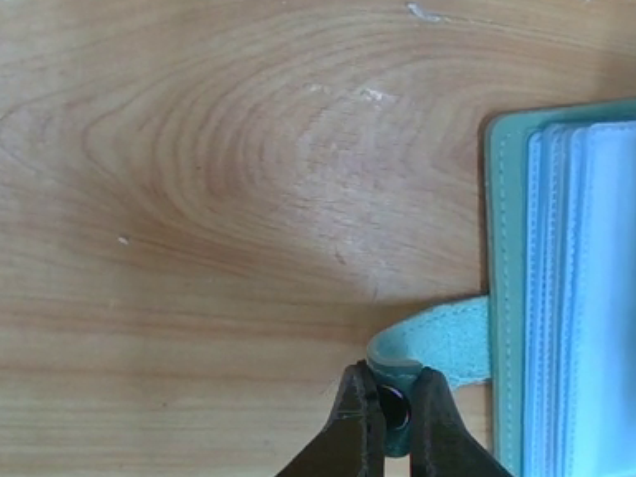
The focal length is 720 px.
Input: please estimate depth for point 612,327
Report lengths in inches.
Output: 6.1
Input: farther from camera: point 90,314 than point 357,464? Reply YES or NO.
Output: YES
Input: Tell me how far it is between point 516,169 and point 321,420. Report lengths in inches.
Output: 2.8
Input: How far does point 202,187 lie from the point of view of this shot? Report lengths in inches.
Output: 5.6
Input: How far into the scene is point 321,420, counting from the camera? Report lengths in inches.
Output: 6.4
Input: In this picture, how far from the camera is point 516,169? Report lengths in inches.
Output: 5.9
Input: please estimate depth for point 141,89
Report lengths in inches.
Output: 5.4
